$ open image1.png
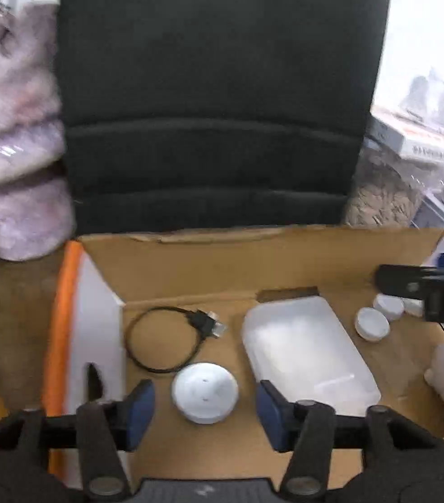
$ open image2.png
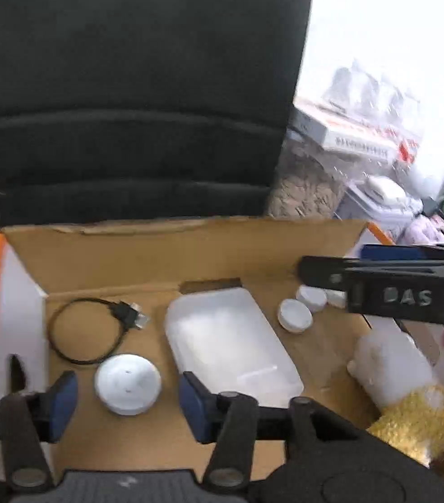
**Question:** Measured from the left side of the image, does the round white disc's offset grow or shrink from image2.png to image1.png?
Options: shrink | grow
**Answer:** grow

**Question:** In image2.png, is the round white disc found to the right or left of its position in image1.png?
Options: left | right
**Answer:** left

